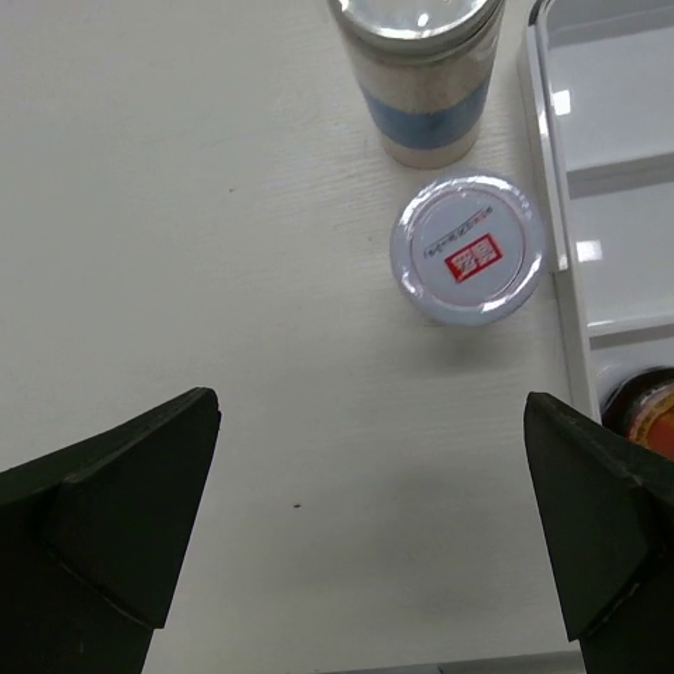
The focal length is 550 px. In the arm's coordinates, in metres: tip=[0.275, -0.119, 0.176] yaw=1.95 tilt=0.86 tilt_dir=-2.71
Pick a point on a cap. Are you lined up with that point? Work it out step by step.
Cap: at (396, 26)
Where the gripper would land if lowered straight down: (399, 364)
Offset right in the image ≈ 0.007 m
Offset up in the image ≈ 0.109 m
Image right, in the arm's axes = (cos(yaw), sin(yaw)) = (cos(1.95), sin(1.95)) = (-0.370, 0.929)
Image up, in the arm's axes = (-sin(yaw), cos(yaw)) = (-0.929, -0.370)
Move = offset right × image right + offset up × image up = 0.007 × (-0.370, 0.929) + 0.109 × (-0.929, -0.370) = (-0.104, -0.034) m
Goal = tip + move = (0.275, -0.119) + (-0.104, -0.034) = (0.171, -0.153) m
Distance to move = √((-0.104)² + (-0.034)²) = 0.109 m
Lined up (within 0.02 m)? 0.109 ≥ 0.02, so no
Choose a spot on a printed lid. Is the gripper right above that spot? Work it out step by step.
Printed lid: at (469, 238)
Where the gripper would land if lowered straight down: (399, 364)
Offset right in the image ≈ 0.033 m
Offset up in the image ≈ 0.055 m
Image right, in the arm's axes = (cos(yaw), sin(yaw)) = (cos(1.95), sin(1.95)) = (-0.370, 0.929)
Image up, in the arm's axes = (-sin(yaw), cos(yaw)) = (-0.929, -0.370)
Move = offset right × image right + offset up × image up = 0.033 × (-0.370, 0.929) + 0.055 × (-0.929, -0.370) = (-0.063, 0.010) m
Goal = tip + move = (0.275, -0.119) + (-0.063, 0.010) = (0.212, -0.109) m
Distance to move = √((-0.063)² + 0.010²) = 0.064 m
Lined up (within 0.02 m)? 0.064 ≥ 0.02, so no
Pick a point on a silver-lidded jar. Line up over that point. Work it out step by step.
Silver-lidded jar: at (421, 54)
Where the gripper would land if lowered straight down: (399, 364)
Offset right in the image ≈ 0.015 m
Offset up in the image ≈ 0.104 m
Image right, in the arm's axes = (cos(yaw), sin(yaw)) = (cos(1.95), sin(1.95)) = (-0.370, 0.929)
Image up, in the arm's axes = (-sin(yaw), cos(yaw)) = (-0.929, -0.370)
Move = offset right × image right + offset up × image up = 0.015 × (-0.370, 0.929) + 0.104 × (-0.929, -0.370) = (-0.102, -0.025) m
Goal = tip + move = (0.275, -0.119) + (-0.102, -0.025) = (0.173, -0.144) m
Distance to move = √((-0.102)² + (-0.025)²) = 0.105 m
Already lined up (within 0.02 m)? 0.105 ≥ 0.02, so no
